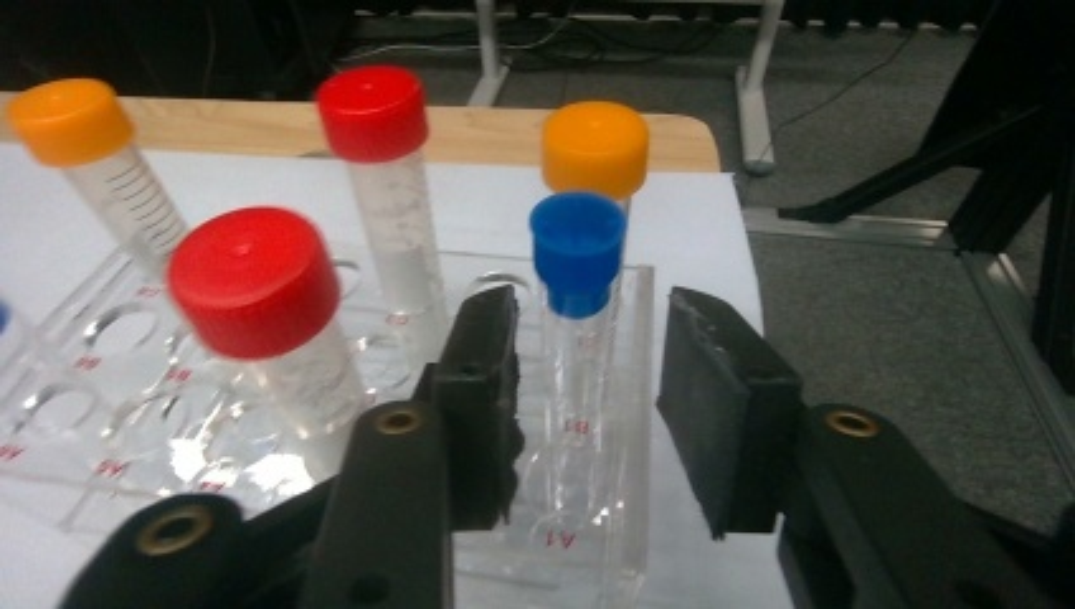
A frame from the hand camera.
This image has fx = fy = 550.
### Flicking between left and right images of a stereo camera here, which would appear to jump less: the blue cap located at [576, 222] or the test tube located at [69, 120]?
the test tube

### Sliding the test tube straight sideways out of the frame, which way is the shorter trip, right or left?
left

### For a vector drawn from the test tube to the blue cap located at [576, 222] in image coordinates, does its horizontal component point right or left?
right

